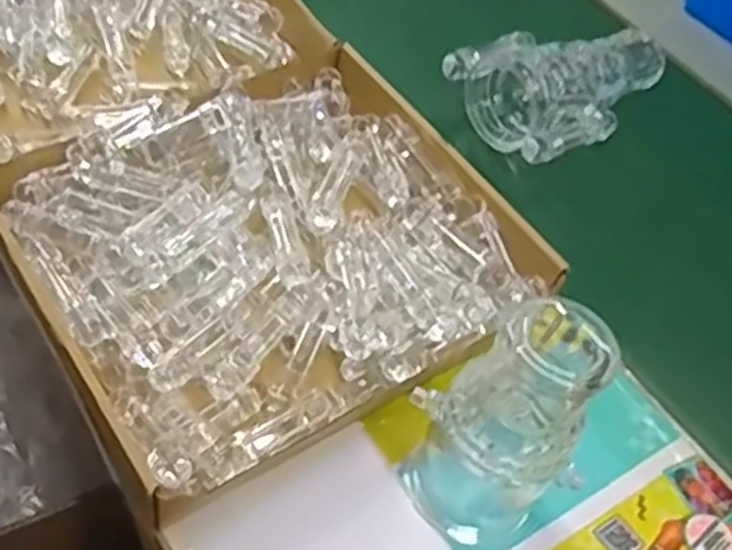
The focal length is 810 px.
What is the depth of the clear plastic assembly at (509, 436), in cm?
44.5
